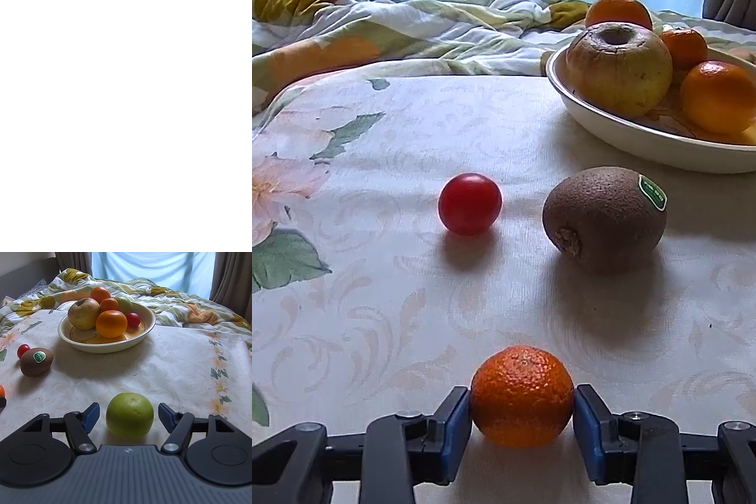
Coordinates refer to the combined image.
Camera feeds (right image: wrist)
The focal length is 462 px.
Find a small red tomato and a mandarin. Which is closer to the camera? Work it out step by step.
Small red tomato: at (470, 203), depth ~ 21.6 cm
Mandarin: at (523, 396), depth ~ 13.2 cm
Comparison: 13.2 < 21.6
Closer: mandarin
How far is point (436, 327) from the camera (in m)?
0.19
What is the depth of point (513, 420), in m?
0.13
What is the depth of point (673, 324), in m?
0.19
